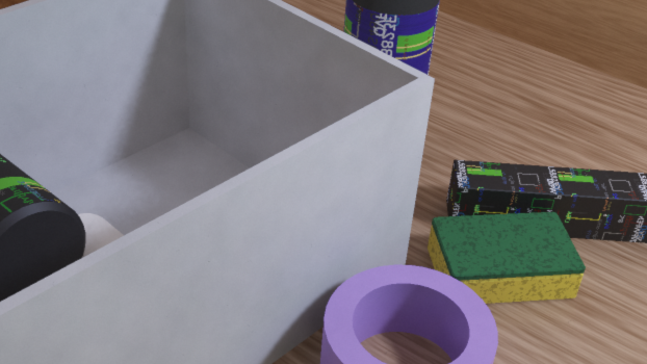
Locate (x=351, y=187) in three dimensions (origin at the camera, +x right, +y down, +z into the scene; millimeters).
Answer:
(18, 4, 569)

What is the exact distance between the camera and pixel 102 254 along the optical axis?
1.416 ft

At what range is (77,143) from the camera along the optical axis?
28.42 inches

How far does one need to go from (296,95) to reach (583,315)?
27.0 centimetres

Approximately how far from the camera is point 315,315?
61.6 cm

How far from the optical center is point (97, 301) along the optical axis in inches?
17.34

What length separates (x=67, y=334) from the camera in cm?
43.6

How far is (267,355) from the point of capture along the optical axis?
0.593 metres

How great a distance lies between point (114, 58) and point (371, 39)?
207 millimetres

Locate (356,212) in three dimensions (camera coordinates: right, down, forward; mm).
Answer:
(22, 20, 590)

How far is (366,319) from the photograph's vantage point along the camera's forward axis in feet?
2.006

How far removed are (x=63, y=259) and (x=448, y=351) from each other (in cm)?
26.6

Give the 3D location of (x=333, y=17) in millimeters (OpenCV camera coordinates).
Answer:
(11, -188, 1007)

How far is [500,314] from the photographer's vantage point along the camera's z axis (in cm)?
65.2

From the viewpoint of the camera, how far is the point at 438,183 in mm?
773
